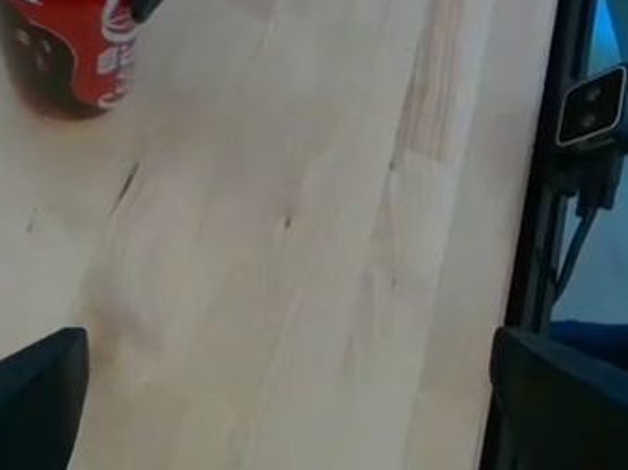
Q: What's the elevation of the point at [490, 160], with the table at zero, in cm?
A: 0.0 cm
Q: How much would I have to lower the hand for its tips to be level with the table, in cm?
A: 19.8 cm
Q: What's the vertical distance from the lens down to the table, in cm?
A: 30.3 cm
